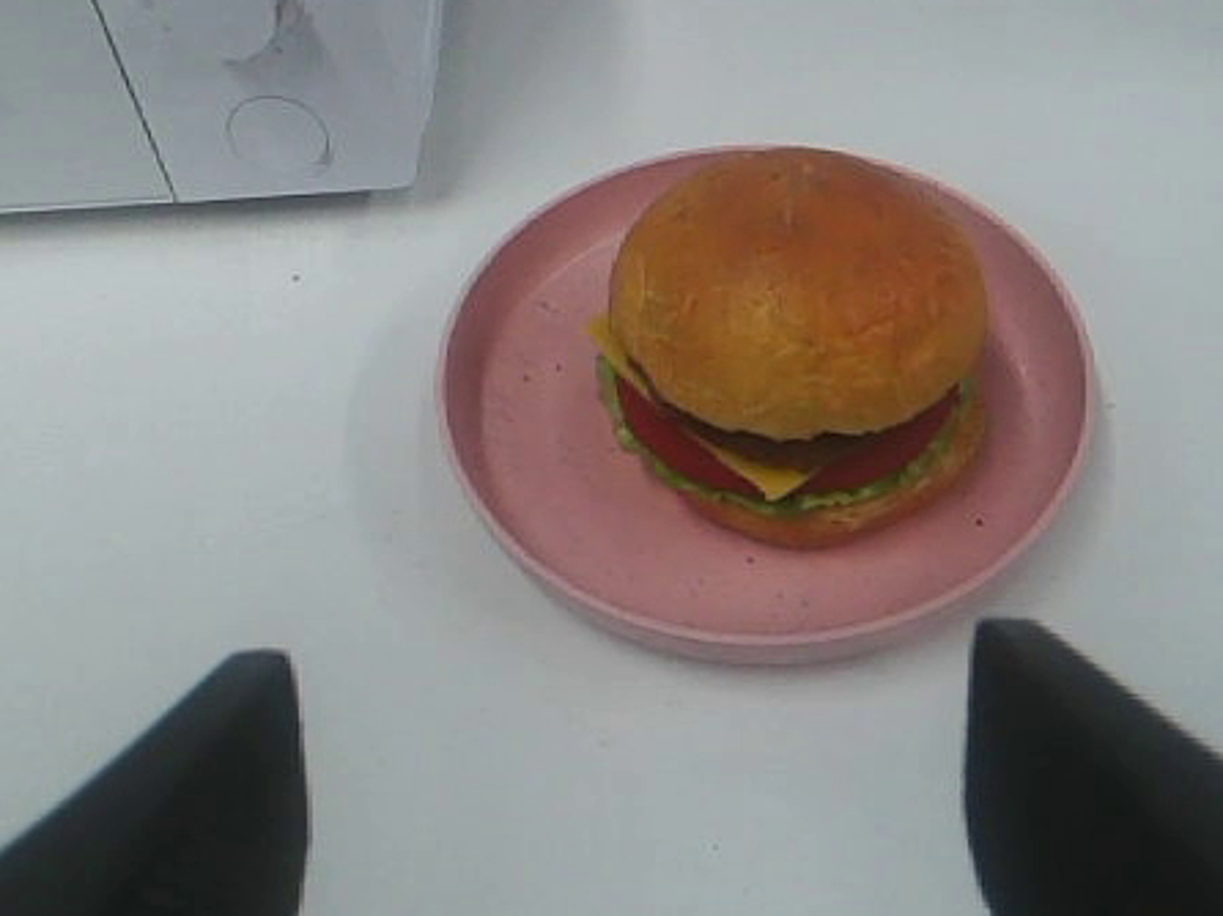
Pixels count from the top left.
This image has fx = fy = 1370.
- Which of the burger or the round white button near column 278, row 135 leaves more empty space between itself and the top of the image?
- the burger
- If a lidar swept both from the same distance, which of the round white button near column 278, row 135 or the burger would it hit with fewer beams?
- the round white button
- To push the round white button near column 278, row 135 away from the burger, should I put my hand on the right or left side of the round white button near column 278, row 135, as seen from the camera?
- right
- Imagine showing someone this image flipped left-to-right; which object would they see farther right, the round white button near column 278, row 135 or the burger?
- the round white button
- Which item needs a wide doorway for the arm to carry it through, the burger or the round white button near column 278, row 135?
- the burger
